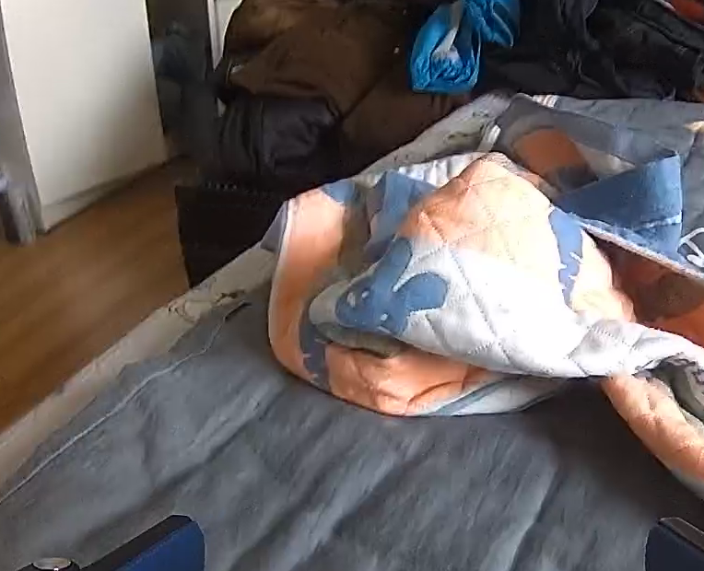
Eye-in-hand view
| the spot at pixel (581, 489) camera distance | 31.3 cm. |
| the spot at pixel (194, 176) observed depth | 120.6 cm. |
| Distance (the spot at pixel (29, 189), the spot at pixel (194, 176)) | 77.2 cm. |
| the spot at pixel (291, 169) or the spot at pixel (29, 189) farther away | The spot at pixel (29, 189). |
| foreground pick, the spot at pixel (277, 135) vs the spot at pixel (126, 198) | The spot at pixel (277, 135). |
